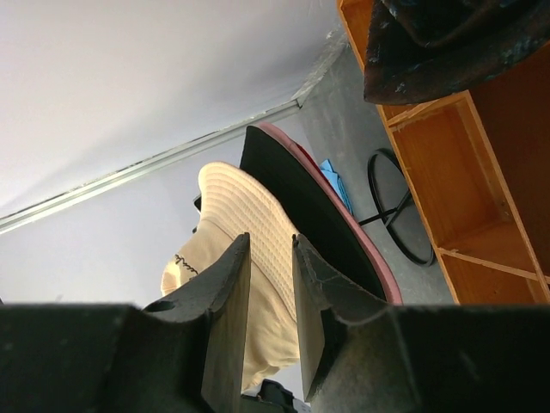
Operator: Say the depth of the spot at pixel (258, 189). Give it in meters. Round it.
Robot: The depth is 0.28 meters.
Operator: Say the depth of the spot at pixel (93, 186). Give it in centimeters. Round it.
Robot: 86 centimeters.
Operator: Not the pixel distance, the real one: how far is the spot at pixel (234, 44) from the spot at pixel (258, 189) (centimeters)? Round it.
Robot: Around 12 centimeters, point to point.
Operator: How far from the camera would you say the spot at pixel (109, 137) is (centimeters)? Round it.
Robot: Estimated at 41 centimeters.
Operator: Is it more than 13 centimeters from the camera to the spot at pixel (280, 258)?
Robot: yep
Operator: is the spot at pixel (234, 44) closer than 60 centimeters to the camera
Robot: yep
